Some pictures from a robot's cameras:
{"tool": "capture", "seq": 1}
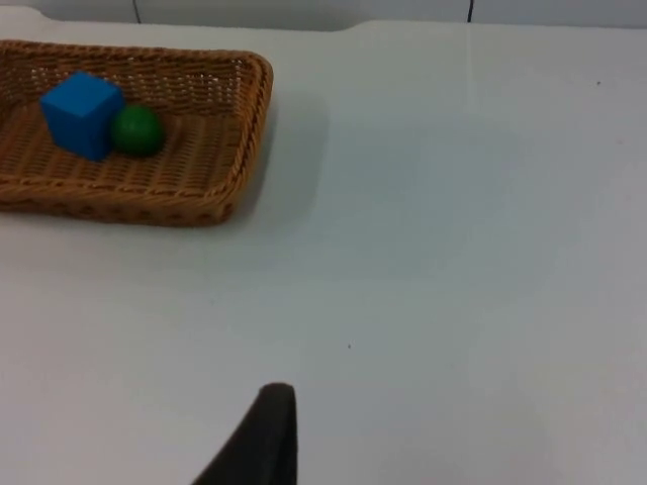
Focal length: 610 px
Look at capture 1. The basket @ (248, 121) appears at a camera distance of 53.0 centimeters.
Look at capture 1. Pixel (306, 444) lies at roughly 40.0 centimeters from the camera.
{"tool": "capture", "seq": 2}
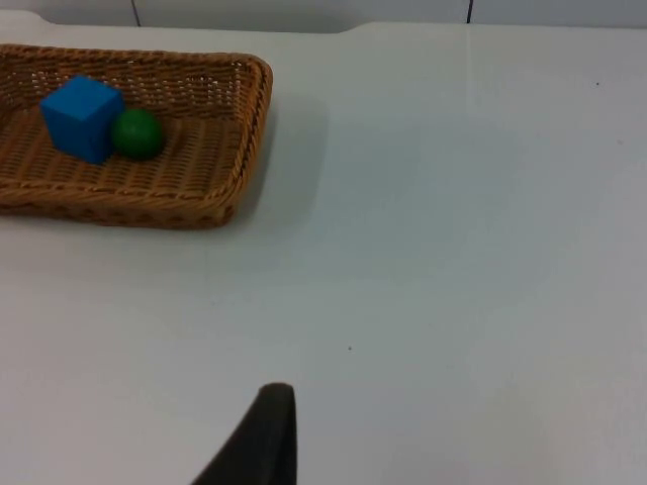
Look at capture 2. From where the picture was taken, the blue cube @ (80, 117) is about 52.7 centimeters away.
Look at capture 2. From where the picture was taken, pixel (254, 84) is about 56.4 centimeters away.
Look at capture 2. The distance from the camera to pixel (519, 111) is 62.3 centimeters.
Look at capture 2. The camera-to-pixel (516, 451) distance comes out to 39.5 centimeters.
